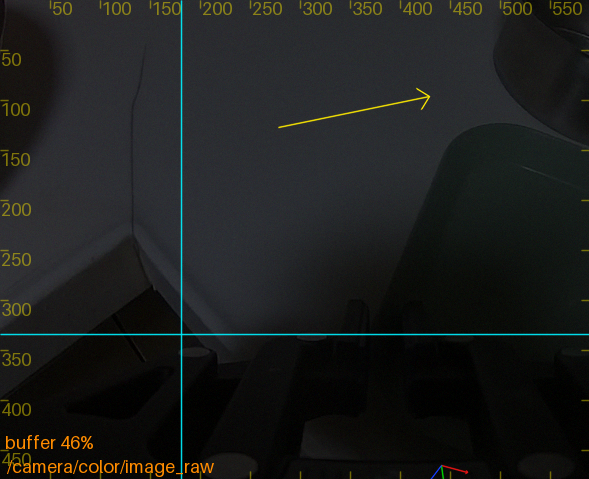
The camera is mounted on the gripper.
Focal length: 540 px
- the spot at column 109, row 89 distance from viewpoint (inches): 9
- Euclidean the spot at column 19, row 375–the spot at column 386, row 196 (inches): 7
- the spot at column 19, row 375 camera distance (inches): 8
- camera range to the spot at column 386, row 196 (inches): 8
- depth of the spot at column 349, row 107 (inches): 9
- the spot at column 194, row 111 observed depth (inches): 9
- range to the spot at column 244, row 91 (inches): 9
